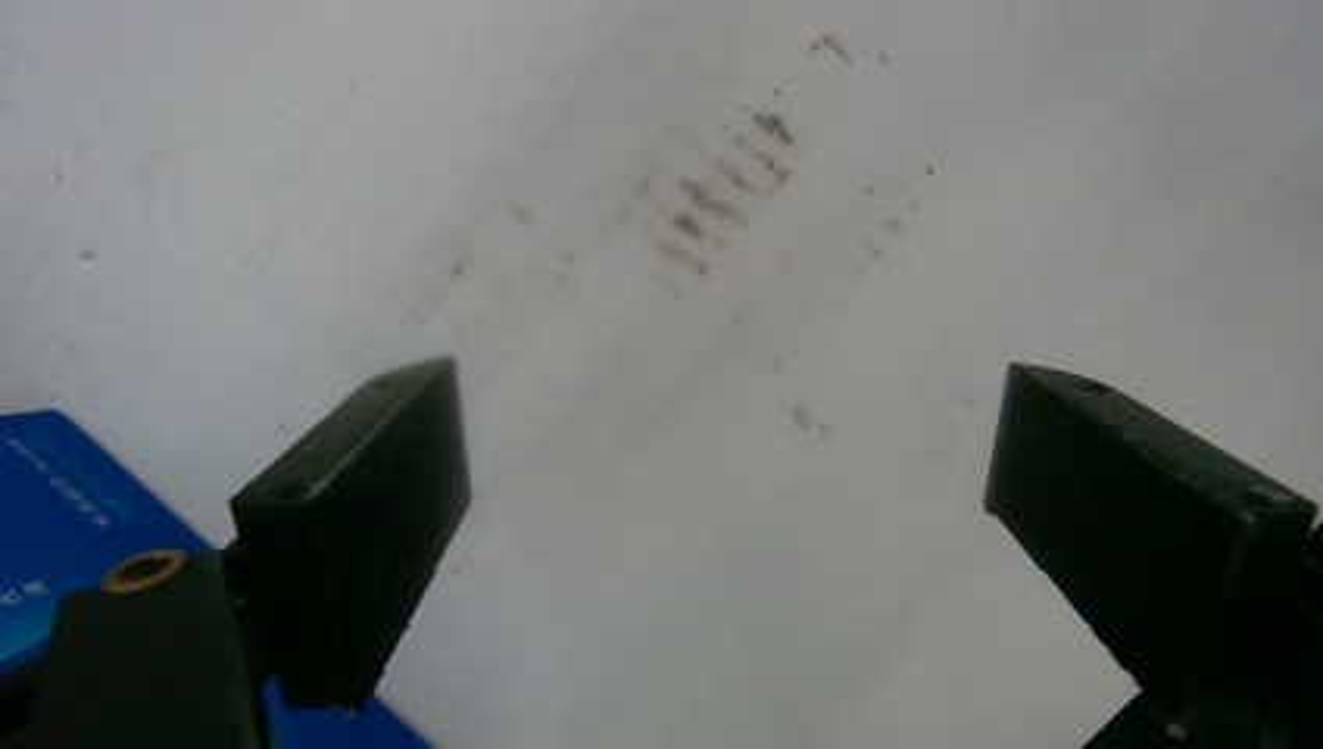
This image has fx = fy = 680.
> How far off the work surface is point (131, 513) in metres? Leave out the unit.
0.017
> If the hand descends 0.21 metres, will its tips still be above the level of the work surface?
Nope
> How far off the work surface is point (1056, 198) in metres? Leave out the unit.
0.000
